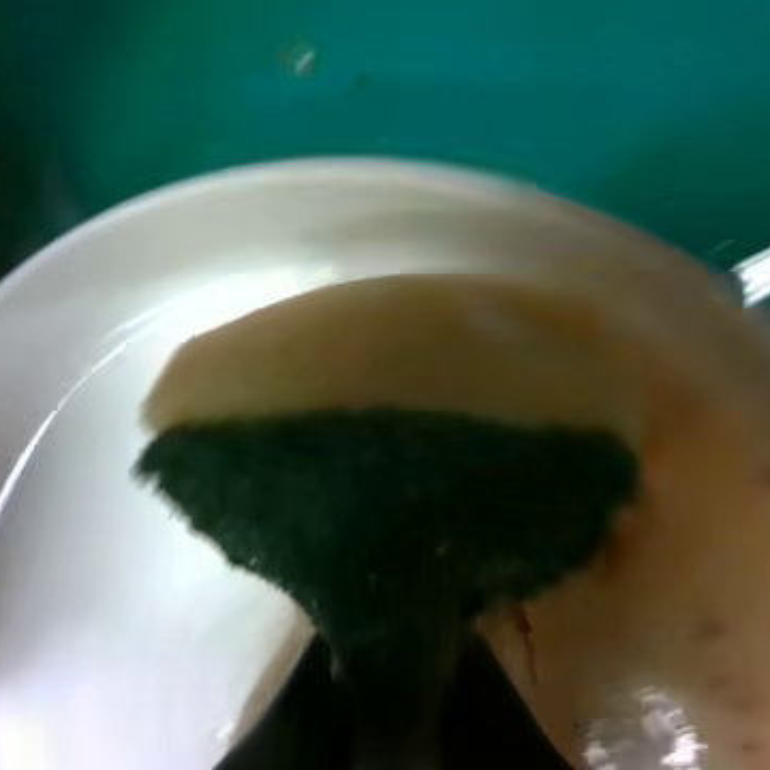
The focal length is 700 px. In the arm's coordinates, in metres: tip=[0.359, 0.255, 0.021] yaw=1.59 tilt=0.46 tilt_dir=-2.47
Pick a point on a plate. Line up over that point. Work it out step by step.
Plate: at (82, 533)
Going straight down, the gripper lands at: (428, 585)
Error right in the picture ≈ -0.070 m
Error up in the picture ≈ 0.002 m
Picture right, in the arm's axes = (cos(yaw), sin(yaw)) = (cos(1.59), sin(1.59)) = (-0.019, 1.000)
Picture up, in the arm's axes = (-sin(yaw), cos(yaw)) = (-1.000, -0.019)
Move = error right * picture right + error up * picture up = -0.070 * (-0.019, 1.000) + 0.002 * (-1.000, -0.019) = (-0.001, -0.070) m
New position = tip + move = (0.359, 0.255) + (-0.001, -0.070) = (0.358, 0.185) m
Length of the move = sqrt((-0.001)^2 + (-0.070)^2) = 0.070 m
Lined up before the move (within 0.02 m)? 0.070 >= 0.02, so no
